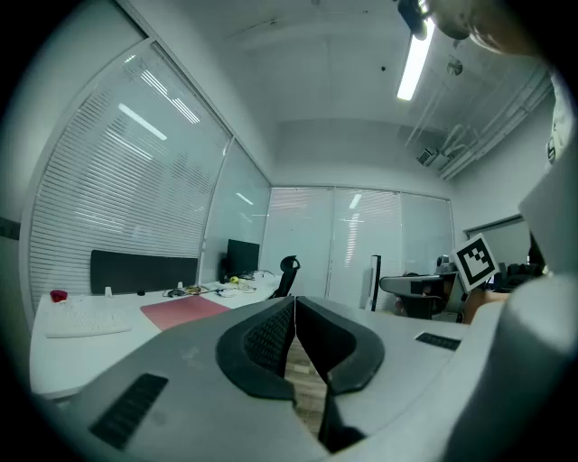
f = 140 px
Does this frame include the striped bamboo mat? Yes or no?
no
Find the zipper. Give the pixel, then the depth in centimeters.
not visible
Need the farther of pixel 311,120 and pixel 408,180 from the camera.
pixel 311,120
